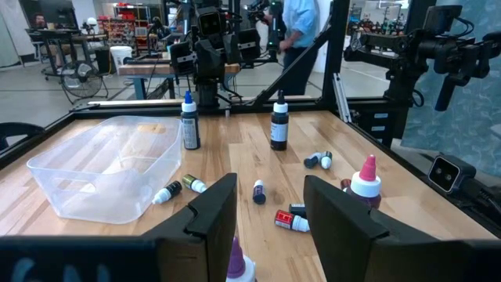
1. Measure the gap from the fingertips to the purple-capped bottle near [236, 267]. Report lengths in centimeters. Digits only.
16.0
